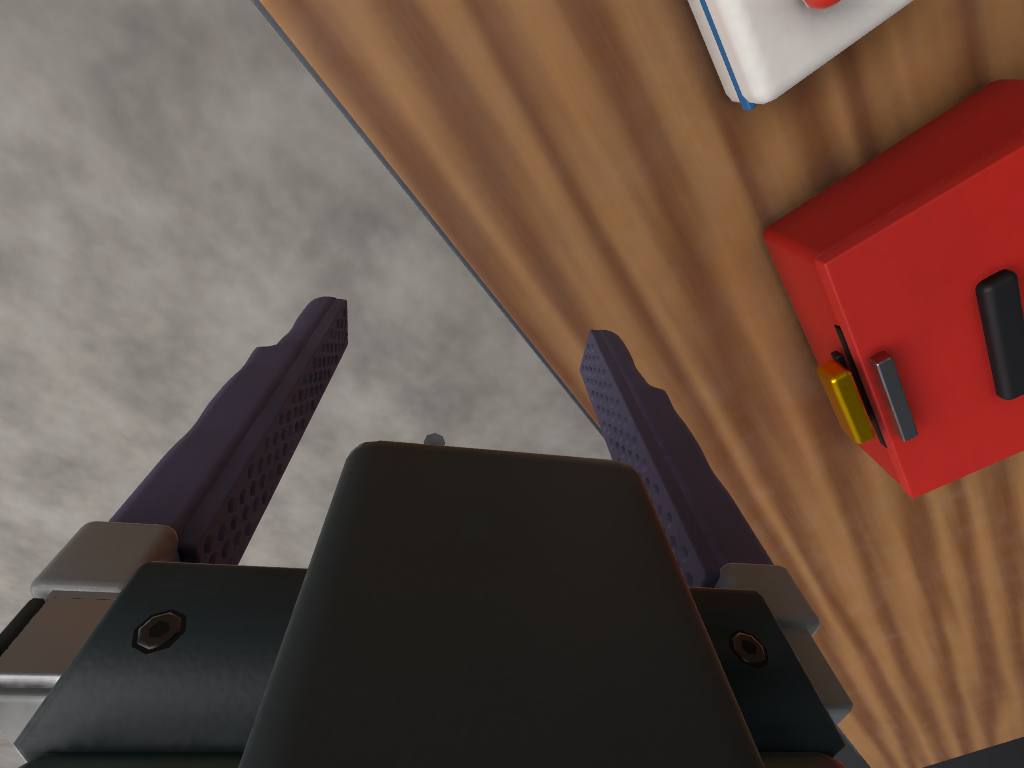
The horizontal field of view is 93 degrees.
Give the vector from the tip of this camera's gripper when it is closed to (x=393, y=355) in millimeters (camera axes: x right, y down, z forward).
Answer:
(-331, -67, 1250)

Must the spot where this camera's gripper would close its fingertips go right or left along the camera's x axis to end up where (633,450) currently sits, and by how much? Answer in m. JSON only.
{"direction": "right", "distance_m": 0.044}

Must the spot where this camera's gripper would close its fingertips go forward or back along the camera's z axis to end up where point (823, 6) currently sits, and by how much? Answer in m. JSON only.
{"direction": "forward", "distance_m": 0.120}

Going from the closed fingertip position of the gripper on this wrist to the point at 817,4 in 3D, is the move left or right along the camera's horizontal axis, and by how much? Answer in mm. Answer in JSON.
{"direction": "right", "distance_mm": 195}

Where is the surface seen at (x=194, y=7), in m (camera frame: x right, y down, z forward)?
(-0.641, -0.760, 0.982)

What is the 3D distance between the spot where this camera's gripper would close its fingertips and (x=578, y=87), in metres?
0.299

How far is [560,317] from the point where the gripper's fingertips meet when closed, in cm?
31.2

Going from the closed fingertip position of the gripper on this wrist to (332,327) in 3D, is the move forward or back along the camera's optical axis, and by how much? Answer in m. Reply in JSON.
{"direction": "back", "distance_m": 0.026}

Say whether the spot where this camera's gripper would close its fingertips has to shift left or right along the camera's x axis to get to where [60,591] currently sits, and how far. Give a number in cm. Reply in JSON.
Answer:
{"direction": "left", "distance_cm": 4.2}

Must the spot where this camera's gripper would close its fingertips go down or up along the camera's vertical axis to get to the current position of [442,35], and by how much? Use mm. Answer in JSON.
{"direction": "up", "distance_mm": 234}

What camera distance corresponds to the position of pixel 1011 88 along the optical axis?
36.0cm

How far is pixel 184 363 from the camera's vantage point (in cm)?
139.1

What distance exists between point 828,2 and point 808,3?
0.011 metres

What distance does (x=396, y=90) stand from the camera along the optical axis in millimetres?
364

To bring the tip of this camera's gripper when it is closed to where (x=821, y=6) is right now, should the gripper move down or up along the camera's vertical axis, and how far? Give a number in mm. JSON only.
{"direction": "up", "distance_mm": 207}

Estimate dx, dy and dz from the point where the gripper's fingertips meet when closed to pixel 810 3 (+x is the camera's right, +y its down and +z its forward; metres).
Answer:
(0.192, -0.210, 0.122)

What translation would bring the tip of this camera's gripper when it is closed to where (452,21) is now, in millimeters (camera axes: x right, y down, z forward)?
(-28, -241, 178)

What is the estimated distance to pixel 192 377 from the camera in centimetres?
141.6
